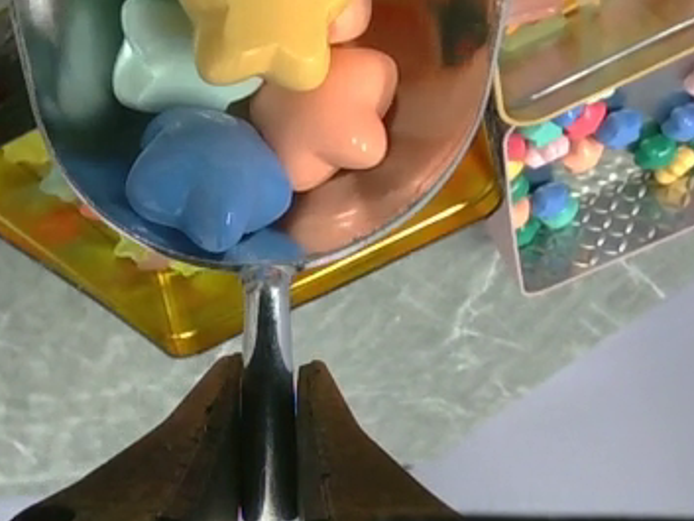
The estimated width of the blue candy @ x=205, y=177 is 2.3 centimeters.
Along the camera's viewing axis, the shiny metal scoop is 11.1 centimeters out.
